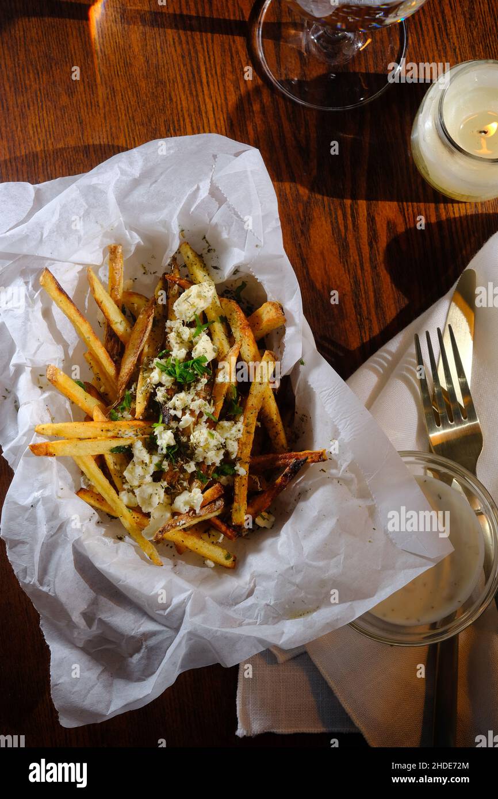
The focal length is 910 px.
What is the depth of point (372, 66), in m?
0.447
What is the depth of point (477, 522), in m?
0.400
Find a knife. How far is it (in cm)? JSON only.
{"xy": [448, 646], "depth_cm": 40.7}
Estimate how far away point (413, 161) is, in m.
0.443
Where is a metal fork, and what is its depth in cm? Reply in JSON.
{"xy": [466, 453], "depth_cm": 41.2}
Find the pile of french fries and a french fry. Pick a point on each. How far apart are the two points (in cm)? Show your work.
Pile of french fries: pixel (141, 409), depth: about 37.7 cm
French fry: pixel (248, 438), depth: about 37.8 cm
Gap across the image: about 4.6 cm
Depth gap = 37.8 - 37.7 = 0.1 cm
Total distance = sqrt(gap across the image^2 + depth gap^2) = sqrt(4.6^2 + 0.1^2) = 4.6 cm
